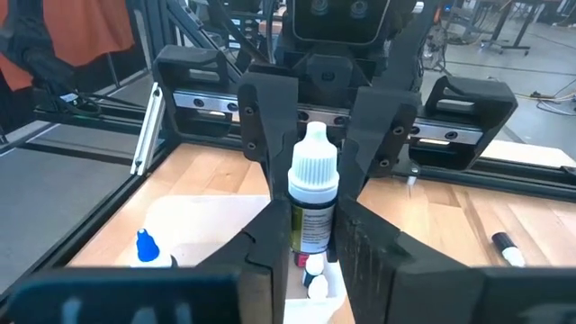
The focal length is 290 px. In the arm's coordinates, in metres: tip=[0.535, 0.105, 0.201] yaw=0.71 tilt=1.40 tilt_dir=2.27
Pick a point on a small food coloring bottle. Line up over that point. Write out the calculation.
Small food coloring bottle: pixel (314, 202)
Going straight down, the gripper lands at: (315, 210)
Gap right in the picture ≈ -0.002 m
Gap up in the picture ≈ -0.008 m, after correcting for the viewing angle (in raw pixels, the point is above the landing spot)
Picture right, in the arm's axes = (cos(yaw), sin(yaw)) = (cos(0.71), sin(0.71)) = (0.758, 0.652)
Picture up, in the arm's axes = (-sin(yaw), cos(yaw)) = (-0.652, 0.758)
Move = gap right × picture right + gap up × picture up = -0.002 × (0.758, 0.652) + (-0.008) × (-0.652, 0.758) = (0.004, -0.007) m
New position = tip + move = (0.535, 0.105) + (0.004, -0.007) = (0.539, 0.098) m
Distance to move = √(0.004² + (-0.007)²) = 0.008 m
Lined up before the move (within 0.02 m)? 0.008 < 0.02, so yes
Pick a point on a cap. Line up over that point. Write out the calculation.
Cap: pixel (314, 171)
Going straight down, the gripper lands at: (315, 210)
Gap right in the picture ≈ -0.003 m
Gap up in the picture ≈ -0.007 m, after correcting for the viewing angle (in raw pixels, the point is above the landing spot)
Picture right, in the arm's axes = (cos(yaw), sin(yaw)) = (cos(0.71), sin(0.71)) = (0.758, 0.652)
Picture up, in the arm's axes = (-sin(yaw), cos(yaw)) = (-0.652, 0.758)
Move = gap right × picture right + gap up × picture up = -0.003 × (0.758, 0.652) + (-0.007) × (-0.652, 0.758) = (0.002, -0.007) m
New position = tip + move = (0.535, 0.105) + (0.002, -0.007) = (0.537, 0.098) m
Distance to move = √(0.002² + (-0.007)²) = 0.007 m
Lined up before the move (within 0.02 m)? 0.007 < 0.02, so yes
